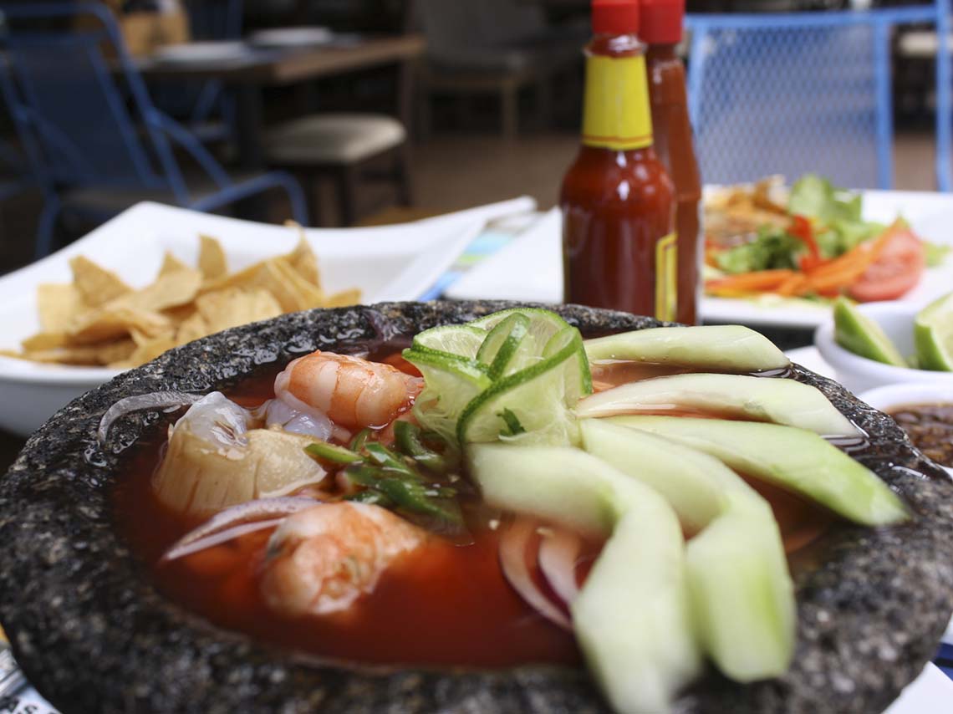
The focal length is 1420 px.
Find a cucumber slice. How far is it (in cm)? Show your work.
Position in the image: (785, 462)
Edges: (611, 416), (908, 514)
Apparent size = √((908 - 611)² + (514 - 416)²) = 313 px
True size ≈ 7.3 cm
Depth = focal length × true size / apparent size = 1420 × 7.3 / 313 = 33.1 cm
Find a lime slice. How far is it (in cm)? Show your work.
Position in the image: (531, 400)
Edges: (461, 442), (584, 359)
Apparent size = √((584 - 461)² + (442 - 359)²) = 148 px
True size ≈ 3.7 cm
Depth = focal length × true size / apparent size = 1420 × 3.7 / 148 = 35.5 cm
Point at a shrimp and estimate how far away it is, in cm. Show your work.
Position in the image: (332, 557)
Edges: (261, 589), (408, 522)
Apparent size = √((408 - 261)² + (589 - 522)²) = 162 px
True size ≈ 3.7 cm
Depth = focal length × true size / apparent size = 1420 × 3.7 / 162 = 32.4 cm
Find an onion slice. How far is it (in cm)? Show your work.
Position in the image: (237, 524)
Edges: (159, 558), (318, 500)
Apparent size = √((318 - 159)² + (558 - 500)²) = 169 px
True size ≈ 4.1 cm
Depth = focal length × true size / apparent size = 1420 × 4.1 / 169 = 34.4 cm
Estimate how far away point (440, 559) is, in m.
0.33
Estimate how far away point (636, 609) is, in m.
0.28
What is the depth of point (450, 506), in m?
0.35
